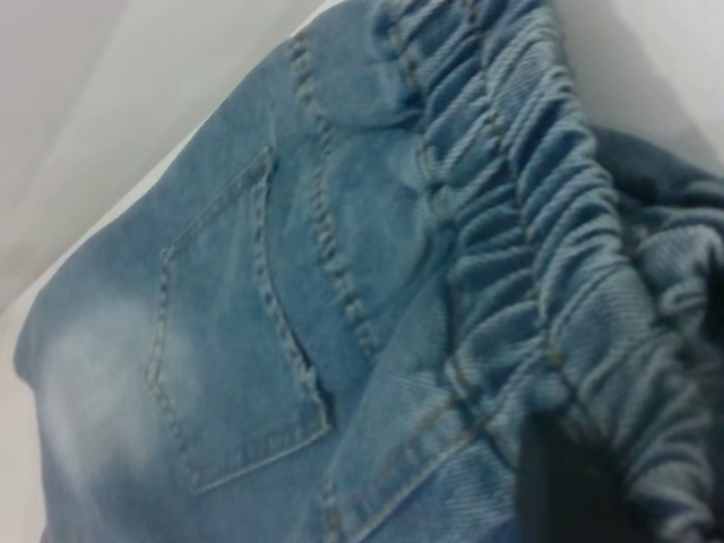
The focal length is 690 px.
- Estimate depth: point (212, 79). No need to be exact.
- That's 41 centimeters.
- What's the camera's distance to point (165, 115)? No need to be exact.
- Around 45 centimeters.
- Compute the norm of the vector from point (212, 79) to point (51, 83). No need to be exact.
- roughly 9 centimeters
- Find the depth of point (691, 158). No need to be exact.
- 17 centimeters from the camera.
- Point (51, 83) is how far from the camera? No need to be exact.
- About 40 centimeters from the camera.
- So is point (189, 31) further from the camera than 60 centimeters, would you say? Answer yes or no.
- no
